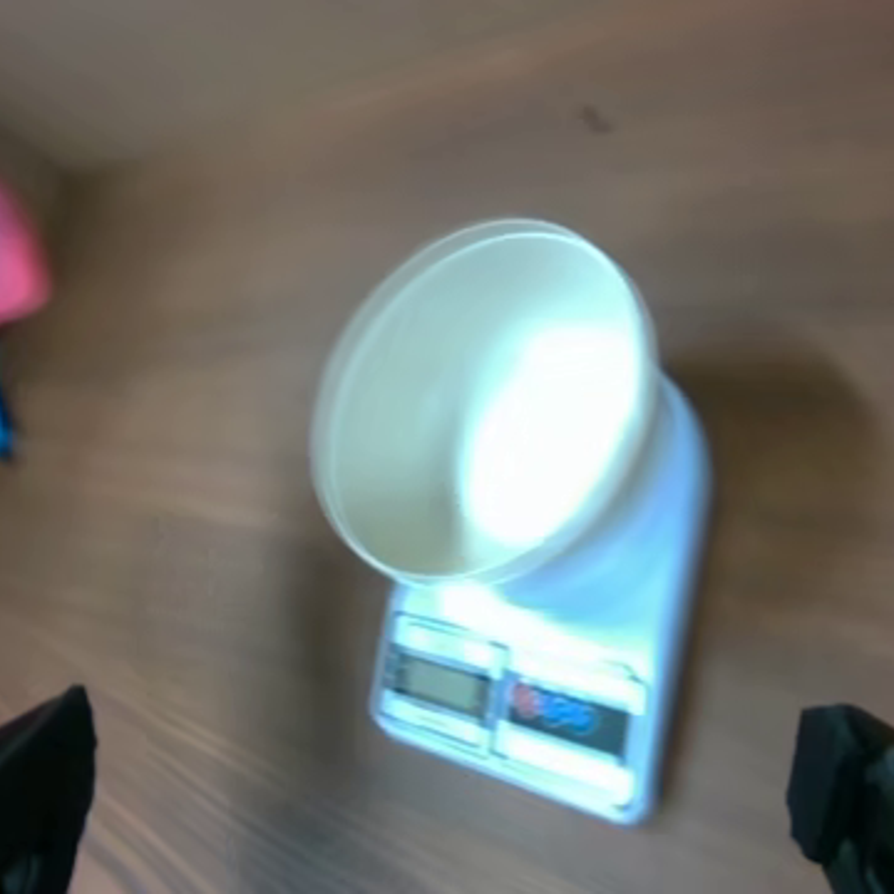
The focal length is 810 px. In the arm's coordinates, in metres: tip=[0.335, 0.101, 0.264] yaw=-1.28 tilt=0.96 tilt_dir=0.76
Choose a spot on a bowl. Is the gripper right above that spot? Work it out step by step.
Bowl: at (490, 396)
Where the gripper would land: (849, 766)
Gap right in the image: about -0.138 m
Gap up in the image: about 0.181 m
Image right, in the arm's axes = (cos(yaw), sin(yaw)) = (cos(-1.28), sin(-1.28)) = (0.287, -0.958)
Image up, in the arm's axes = (-sin(yaw), cos(yaw)) = (0.958, 0.287)
Move = gap right * image right + gap up * image up = -0.138 * (0.287, -0.958) + 0.181 * (0.958, 0.287) = (0.134, 0.184) m
Goal = tip + move = (0.335, 0.101) + (0.134, 0.184) = (0.469, 0.285) m
Length of the move = sqrt(0.134^2 + 0.184^2) = 0.228 m
Lined up (within 0.02 m)? 0.228 >= 0.02, so no
